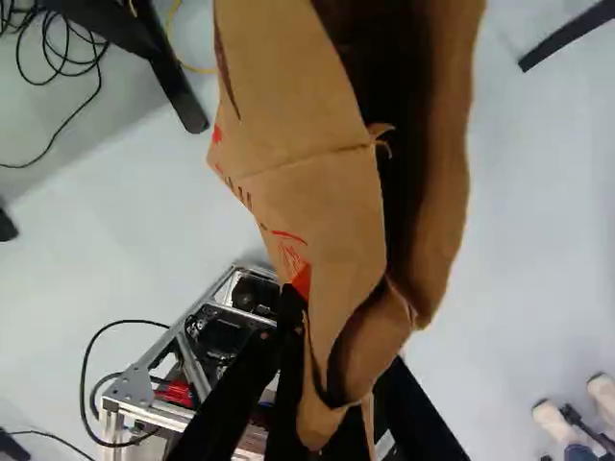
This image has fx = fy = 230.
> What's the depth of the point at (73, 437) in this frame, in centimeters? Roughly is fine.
113 cm.
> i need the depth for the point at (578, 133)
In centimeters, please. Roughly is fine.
69 cm.
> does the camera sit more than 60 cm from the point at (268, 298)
Yep.
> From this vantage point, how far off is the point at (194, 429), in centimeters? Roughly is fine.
8 cm.
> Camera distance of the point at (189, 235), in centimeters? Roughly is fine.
82 cm.
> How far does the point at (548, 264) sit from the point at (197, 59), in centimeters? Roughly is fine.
135 cm.
